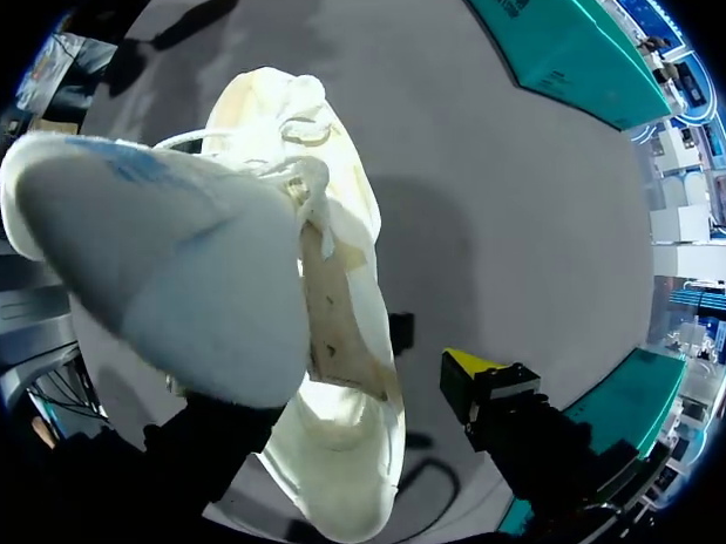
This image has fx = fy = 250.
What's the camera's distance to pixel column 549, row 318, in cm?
~19.7 cm

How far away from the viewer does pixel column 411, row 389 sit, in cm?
~18.9 cm

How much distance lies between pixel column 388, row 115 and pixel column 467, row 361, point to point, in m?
~0.187 m

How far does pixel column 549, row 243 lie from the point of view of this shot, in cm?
~19.2 cm

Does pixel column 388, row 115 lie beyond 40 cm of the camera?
nope

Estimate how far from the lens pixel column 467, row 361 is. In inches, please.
~3.7 in

